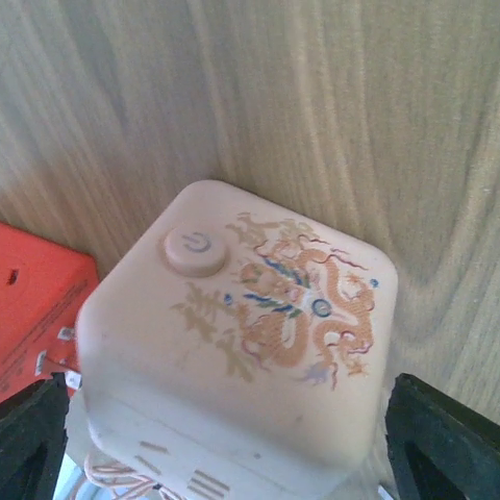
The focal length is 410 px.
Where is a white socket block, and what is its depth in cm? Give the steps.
Location: (234, 335)
Edges: (94, 292), (377, 413)
Apparent span = sqrt((377 - 94)**2 + (413 - 292)**2) = 308 px
Actual span ~ 5.7 cm
Distance = focal length * actual span / apparent span = 410 * 5.7 / 308 = 7.6 cm
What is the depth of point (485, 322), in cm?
10.4
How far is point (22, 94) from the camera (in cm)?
11.6
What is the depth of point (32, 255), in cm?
14.9
